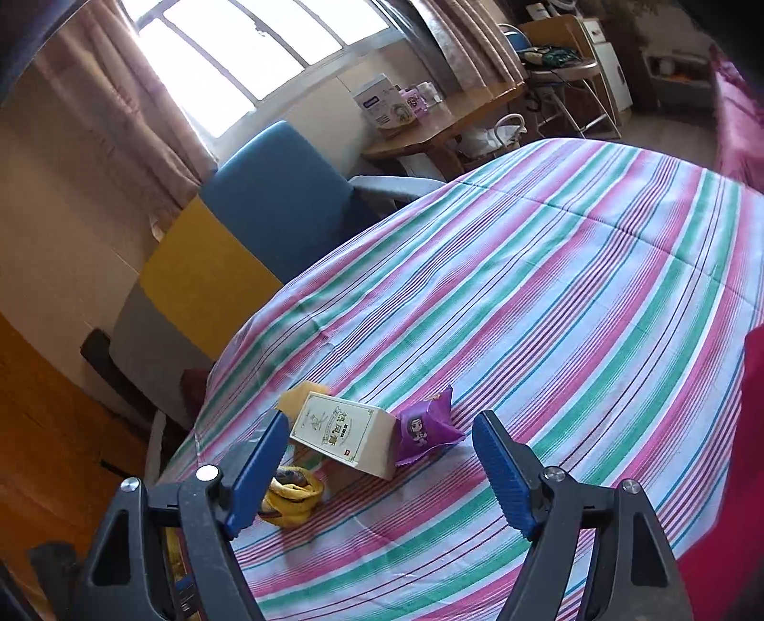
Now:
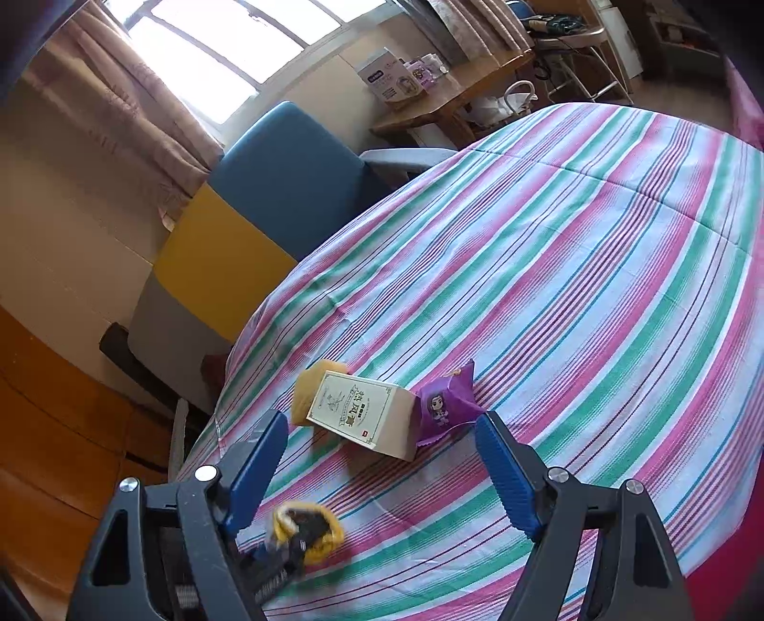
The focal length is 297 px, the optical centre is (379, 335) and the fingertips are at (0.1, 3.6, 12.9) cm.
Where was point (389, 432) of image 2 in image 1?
[370, 451]
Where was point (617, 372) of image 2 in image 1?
[588, 398]
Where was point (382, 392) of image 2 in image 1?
[365, 414]
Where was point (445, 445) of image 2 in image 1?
[423, 465]
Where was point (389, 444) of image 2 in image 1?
[371, 462]
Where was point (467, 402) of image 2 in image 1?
[445, 425]
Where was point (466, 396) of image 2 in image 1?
[444, 419]
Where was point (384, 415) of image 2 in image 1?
[366, 435]
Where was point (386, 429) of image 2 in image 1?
[368, 449]
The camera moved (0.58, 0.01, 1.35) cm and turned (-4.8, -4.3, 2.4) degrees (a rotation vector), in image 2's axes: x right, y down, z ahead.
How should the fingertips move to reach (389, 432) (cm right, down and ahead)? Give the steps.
In image 1: (370, 451)
Lens distortion: small
Without the rotation = (370, 451) rotated by (4.8, 4.3, -2.4) degrees = (396, 423)
Disparity in y = 423 - 432 = -9 px, too small to triangulate
Estimated depth ≈ 21.5 cm
Right of the camera ≈ 0.7 cm
Down from the camera ≈ 7.2 cm
Offset = (right, down, depth) - fingertips = (0.7, 7.2, 21.5) - (0.1, 3.6, 12.9) = (0.6, 3.6, 8.6) cm
Between the fingers? no
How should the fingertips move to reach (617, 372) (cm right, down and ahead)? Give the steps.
In image 1: (588, 398)
Lens distortion: too large to triangulate
Estimated depth ≈ 15.8 cm
Right of the camera ≈ 16.7 cm
Down from the camera ≈ 2.6 cm
Offset = (right, down, depth) - fingertips = (16.7, 2.6, 15.8) - (0.1, 3.6, 12.9) = (16.6, -1.0, 2.9) cm
Between the fingers? no
